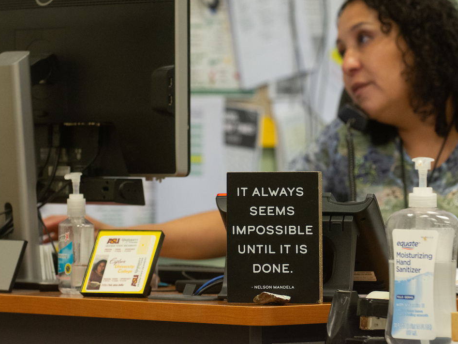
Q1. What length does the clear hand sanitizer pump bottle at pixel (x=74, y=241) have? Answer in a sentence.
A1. That's around 0.18 m.

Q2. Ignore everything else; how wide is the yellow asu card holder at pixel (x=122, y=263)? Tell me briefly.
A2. Maybe 0.11 m.

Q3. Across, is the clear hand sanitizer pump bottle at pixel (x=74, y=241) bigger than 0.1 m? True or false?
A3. false

